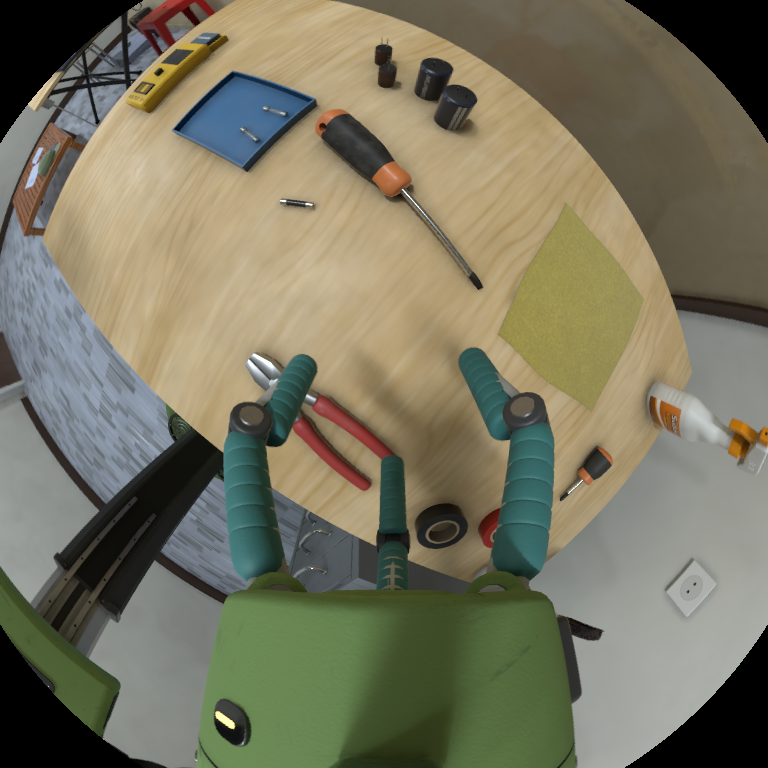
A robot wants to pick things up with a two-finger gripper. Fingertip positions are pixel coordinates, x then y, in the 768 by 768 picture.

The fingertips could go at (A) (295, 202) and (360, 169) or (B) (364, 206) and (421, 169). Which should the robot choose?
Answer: B

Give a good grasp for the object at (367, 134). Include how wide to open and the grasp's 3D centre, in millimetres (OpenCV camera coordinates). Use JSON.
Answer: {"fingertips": [[362, 189], [391, 146]], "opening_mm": 54, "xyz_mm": [-6, -187, 184]}

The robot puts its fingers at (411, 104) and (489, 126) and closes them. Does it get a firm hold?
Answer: Yes

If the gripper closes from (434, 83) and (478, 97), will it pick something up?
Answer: No

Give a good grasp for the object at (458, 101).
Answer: [[426, 101], [477, 122]]

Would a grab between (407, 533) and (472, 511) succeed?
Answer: Yes

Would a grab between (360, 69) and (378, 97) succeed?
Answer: No

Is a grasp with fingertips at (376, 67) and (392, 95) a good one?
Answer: Yes

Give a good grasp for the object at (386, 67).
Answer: [[373, 86], [398, 73]]

